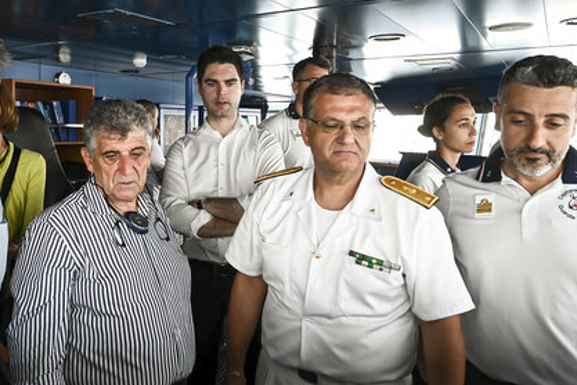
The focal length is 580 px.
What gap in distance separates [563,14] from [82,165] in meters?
4.68

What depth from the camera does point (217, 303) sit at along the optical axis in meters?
2.61

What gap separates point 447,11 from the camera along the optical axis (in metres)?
5.51

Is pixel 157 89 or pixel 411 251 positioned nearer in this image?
pixel 411 251

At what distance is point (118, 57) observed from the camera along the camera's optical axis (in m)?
8.33

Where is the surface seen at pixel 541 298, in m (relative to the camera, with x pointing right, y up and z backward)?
(0.68, -0.29, -1.60)

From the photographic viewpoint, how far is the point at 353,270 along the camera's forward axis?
1633mm

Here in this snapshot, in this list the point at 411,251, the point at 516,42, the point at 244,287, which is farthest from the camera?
the point at 516,42

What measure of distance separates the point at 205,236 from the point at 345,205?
0.82m

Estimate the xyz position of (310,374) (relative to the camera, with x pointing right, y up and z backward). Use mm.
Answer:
(64, -537, -1678)

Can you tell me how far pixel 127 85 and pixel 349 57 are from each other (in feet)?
15.7

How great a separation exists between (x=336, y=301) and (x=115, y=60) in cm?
784

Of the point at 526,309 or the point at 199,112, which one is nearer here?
the point at 526,309

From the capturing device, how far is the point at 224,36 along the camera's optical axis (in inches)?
264

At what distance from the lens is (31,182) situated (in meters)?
2.22

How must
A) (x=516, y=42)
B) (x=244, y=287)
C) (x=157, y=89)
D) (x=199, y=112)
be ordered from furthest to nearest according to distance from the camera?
(x=157, y=89), (x=516, y=42), (x=199, y=112), (x=244, y=287)

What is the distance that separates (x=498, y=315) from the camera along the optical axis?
1655mm

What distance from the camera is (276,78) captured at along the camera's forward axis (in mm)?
11049

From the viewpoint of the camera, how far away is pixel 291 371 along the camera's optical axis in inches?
67.5

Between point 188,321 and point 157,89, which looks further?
point 157,89

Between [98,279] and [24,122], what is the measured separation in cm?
172

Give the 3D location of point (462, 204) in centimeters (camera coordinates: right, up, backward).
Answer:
(52, -4, -178)

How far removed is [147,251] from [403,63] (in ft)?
26.1
